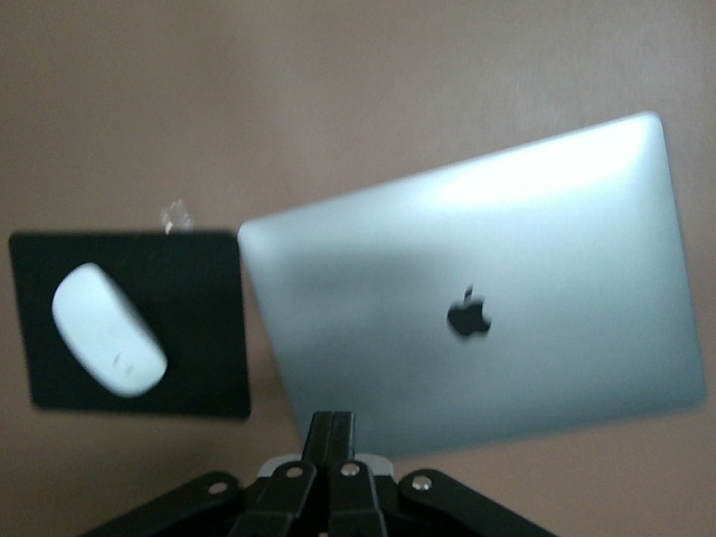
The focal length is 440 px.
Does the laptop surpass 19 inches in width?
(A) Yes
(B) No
(B)
